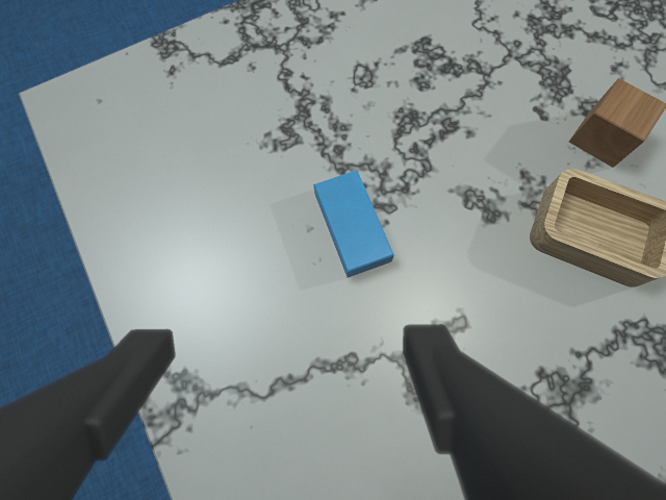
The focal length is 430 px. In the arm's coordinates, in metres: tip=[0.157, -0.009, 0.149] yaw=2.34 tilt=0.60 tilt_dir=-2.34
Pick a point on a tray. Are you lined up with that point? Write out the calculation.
Tray: pixel (604, 227)
Going straight down, the gripper lands at: (325, 378)
Offset right in the image ≈ 0.225 m
Offset up in the image ≈ 0.113 m
Image right, in the arm's axes = (cos(yaw), sin(yaw)) = (cos(2.34), sin(2.34)) = (-0.696, 0.718)
Image up, in the arm's axes = (-sin(yaw), cos(yaw)) = (-0.718, -0.696)
Move = offset right × image right + offset up × image up = 0.225 × (-0.696, 0.718) + 0.113 × (-0.718, -0.696) = (-0.238, 0.083) m
New position = tip + move = (0.157, -0.009) + (-0.238, 0.083) = (-0.081, 0.074) m
Length of the move = √((-0.238)² + 0.083²) = 0.252 m
Lined up (within 0.02 m)? 0.252 ≥ 0.02, so no
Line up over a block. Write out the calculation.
Block: pixel (353, 223)
Going straight down, the gripper lands at: (325, 378)
Offset right in the image ≈ 0.024 m
Offset up in the image ≈ 0.115 m
Image right, in the arm's axes = (cos(yaw), sin(yaw)) = (cos(2.34), sin(2.34)) = (-0.696, 0.718)
Image up, in the arm's axes = (-sin(yaw), cos(yaw)) = (-0.718, -0.696)
Move = offset right × image right + offset up × image up = 0.024 × (-0.696, 0.718) + 0.115 × (-0.718, -0.696) = (-0.099, -0.063) m
New position = tip + move = (0.157, -0.009) + (-0.099, -0.063) = (0.058, -0.072) m
Length of the move = √((-0.099)² + (-0.063)²) = 0.117 m
Lined up before the move (within 0.02 m)? 0.117 ≥ 0.02, so no
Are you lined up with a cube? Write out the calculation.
Cube: pixel (618, 123)
Going straight down, the gripper lands at: (325, 378)
Offset right in the image ≈ 0.229 m
Offset up in the image ≈ 0.183 m
Image right, in the arm's axes = (cos(yaw), sin(yaw)) = (cos(2.34), sin(2.34)) = (-0.696, 0.718)
Image up, in the arm's axes = (-sin(yaw), cos(yaw)) = (-0.718, -0.696)
Move = offset right × image right + offset up × image up = 0.229 × (-0.696, 0.718) + 0.183 × (-0.718, -0.696) = (-0.291, 0.037) m
New position = tip + move = (0.157, -0.009) + (-0.291, 0.037) = (-0.134, 0.028) m
Length of the move = √((-0.291)² + 0.037²) = 0.293 m
Lined up (within 0.02 m)? 0.293 ≥ 0.02, so no
